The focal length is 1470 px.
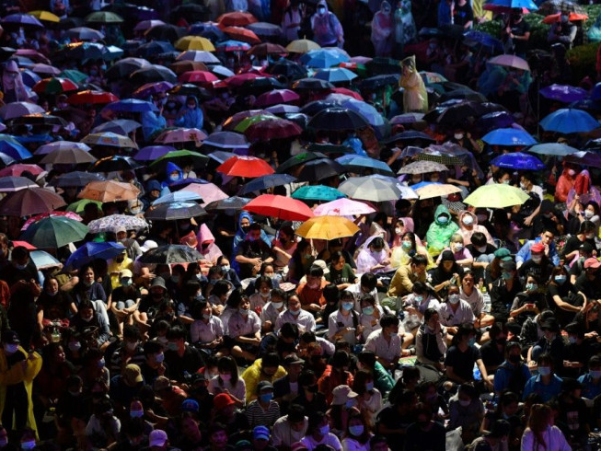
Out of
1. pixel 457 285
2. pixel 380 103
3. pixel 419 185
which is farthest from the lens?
pixel 380 103

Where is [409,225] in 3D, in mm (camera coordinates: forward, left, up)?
(20628, -1524, -6)

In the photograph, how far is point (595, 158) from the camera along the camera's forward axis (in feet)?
72.4

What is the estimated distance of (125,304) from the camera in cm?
1755

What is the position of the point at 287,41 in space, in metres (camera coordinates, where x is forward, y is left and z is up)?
(31.57, 0.28, 3.94)

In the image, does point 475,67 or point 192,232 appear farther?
point 475,67

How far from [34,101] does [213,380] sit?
515 inches

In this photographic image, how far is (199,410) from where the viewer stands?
14.9m

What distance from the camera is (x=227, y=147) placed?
2390 centimetres

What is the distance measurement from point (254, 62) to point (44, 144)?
6.90 metres

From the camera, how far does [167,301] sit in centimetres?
1719

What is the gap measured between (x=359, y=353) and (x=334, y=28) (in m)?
15.9

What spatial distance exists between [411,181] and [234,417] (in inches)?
322

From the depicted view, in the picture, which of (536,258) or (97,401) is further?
(536,258)

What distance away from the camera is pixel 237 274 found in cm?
1962

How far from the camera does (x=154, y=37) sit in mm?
30998

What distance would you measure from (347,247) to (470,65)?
9.12 m

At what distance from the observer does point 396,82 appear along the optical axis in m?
26.7

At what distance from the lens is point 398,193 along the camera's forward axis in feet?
68.2

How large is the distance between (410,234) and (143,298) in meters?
4.03

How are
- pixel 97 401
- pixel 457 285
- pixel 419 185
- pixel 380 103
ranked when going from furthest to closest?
pixel 380 103, pixel 419 185, pixel 457 285, pixel 97 401

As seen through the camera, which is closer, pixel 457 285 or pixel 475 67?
pixel 457 285

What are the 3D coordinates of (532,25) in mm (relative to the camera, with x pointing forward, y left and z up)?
(28757, -4541, 3919)
